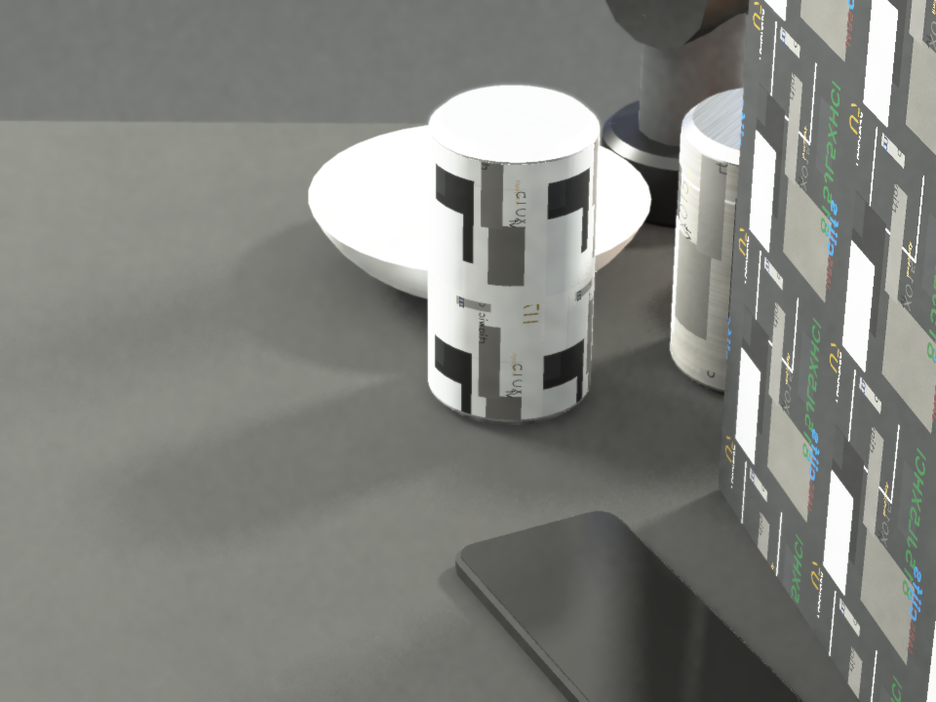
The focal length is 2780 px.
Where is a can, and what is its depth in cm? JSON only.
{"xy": [512, 253], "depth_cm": 106.7}
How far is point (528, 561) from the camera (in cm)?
101.0
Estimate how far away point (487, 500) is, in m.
1.061
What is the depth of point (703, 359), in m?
1.125
